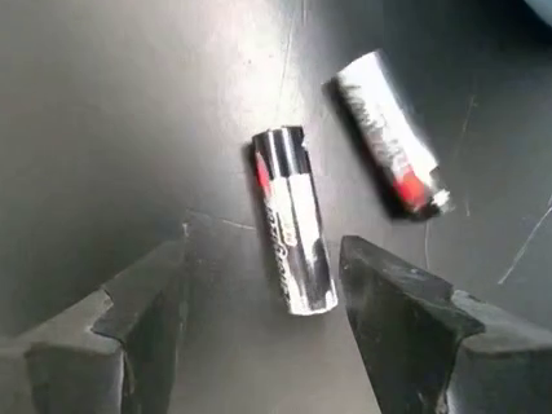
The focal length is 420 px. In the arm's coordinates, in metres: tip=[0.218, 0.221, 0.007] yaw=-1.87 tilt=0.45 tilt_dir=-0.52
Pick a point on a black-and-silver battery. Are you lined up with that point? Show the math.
Black-and-silver battery: pixel (282, 155)
Going straight down, the gripper lands at: (249, 249)
Gap right in the image ≈ 0.007 m
Gap up in the image ≈ 0.026 m
Image right, in the arm's axes = (cos(yaw), sin(yaw)) = (cos(-1.87), sin(-1.87)) = (-0.295, -0.956)
Image up, in the arm's axes = (-sin(yaw), cos(yaw)) = (0.956, -0.295)
Move = gap right · image right + gap up · image up = 0.007 · (-0.295, -0.956) + 0.026 · (0.956, -0.295) = (0.023, -0.014) m
Goal = tip + move = (0.218, 0.221) + (0.023, -0.014) = (0.241, 0.207) m
Length of the move = √(0.023² + (-0.014)²) = 0.027 m
Lined up (within 0.02 m)? 0.027 ≥ 0.02, so no
